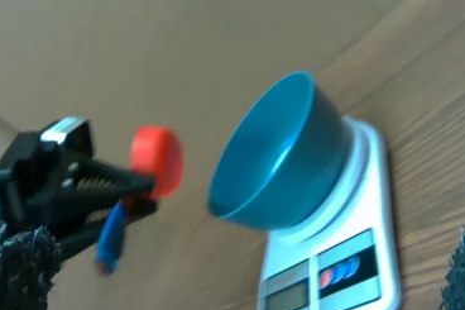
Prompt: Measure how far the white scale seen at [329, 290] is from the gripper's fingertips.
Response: 26.4 cm

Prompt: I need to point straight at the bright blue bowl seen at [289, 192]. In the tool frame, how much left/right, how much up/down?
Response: 2.6 cm right / 13.4 cm down

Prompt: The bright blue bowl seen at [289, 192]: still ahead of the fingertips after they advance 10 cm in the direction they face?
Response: Yep

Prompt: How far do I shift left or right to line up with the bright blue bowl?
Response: 2.6 cm right

